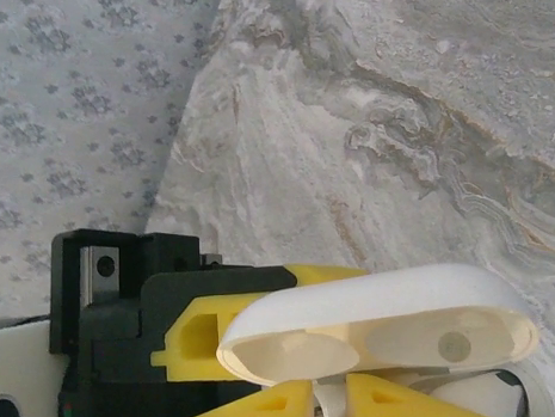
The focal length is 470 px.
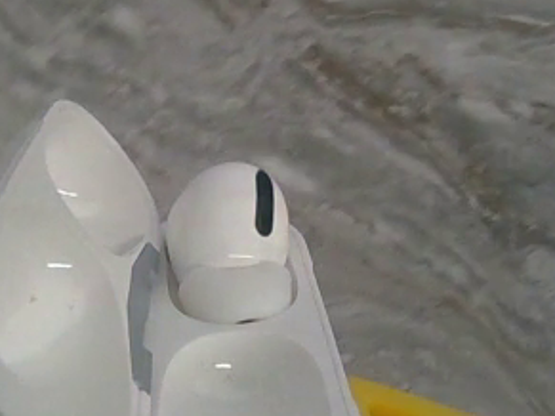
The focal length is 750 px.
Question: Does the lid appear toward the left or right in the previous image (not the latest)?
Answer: Right.

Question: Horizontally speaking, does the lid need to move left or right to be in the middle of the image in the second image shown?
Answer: Right.

